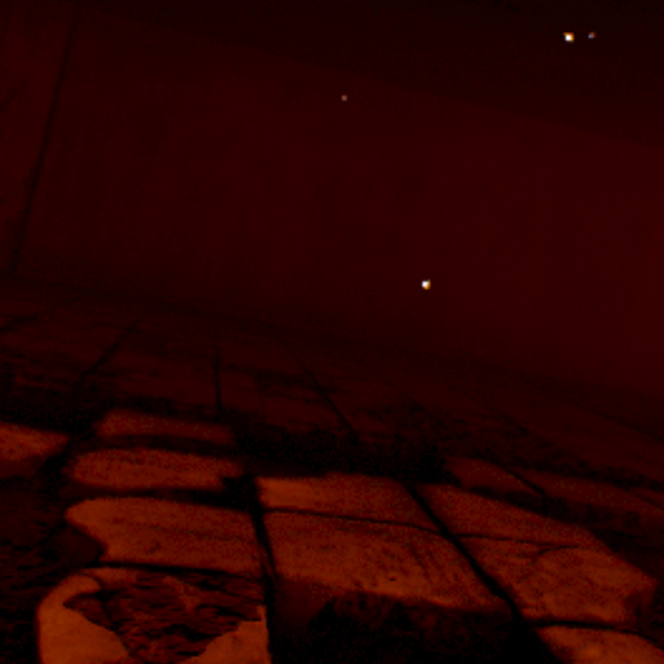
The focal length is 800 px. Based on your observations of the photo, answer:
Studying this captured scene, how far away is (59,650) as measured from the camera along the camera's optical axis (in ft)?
4.63

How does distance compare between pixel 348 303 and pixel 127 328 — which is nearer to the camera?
pixel 127 328

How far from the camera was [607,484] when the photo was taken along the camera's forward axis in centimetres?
357

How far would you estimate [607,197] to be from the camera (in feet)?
28.1

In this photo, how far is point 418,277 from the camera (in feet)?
27.4

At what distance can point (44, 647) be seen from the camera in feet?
4.64

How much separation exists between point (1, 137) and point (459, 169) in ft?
14.9

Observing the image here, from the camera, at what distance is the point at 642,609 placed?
2.25 meters

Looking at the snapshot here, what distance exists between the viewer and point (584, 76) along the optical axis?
253 inches

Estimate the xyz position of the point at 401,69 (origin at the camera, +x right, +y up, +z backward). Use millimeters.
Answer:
(673, 2555, -7419)

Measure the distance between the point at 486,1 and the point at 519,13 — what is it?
0.28 metres

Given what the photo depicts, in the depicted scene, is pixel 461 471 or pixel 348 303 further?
pixel 348 303

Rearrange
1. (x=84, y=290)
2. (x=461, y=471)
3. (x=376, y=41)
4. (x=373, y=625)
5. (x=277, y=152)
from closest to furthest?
(x=373, y=625) < (x=461, y=471) < (x=376, y=41) < (x=84, y=290) < (x=277, y=152)

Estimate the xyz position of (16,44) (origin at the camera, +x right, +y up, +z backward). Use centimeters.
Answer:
(-303, 280, -752)

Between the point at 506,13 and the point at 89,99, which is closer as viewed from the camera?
the point at 506,13

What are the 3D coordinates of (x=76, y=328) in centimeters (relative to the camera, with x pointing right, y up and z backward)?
(-149, 6, -488)

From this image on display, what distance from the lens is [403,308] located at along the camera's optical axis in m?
8.37

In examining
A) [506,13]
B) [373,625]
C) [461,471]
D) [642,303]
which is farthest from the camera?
[642,303]

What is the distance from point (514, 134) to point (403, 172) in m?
1.30

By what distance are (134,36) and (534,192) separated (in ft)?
14.6

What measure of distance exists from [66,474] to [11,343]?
176 cm

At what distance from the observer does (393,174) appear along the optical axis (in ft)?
26.9

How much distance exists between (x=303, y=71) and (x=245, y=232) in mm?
1748
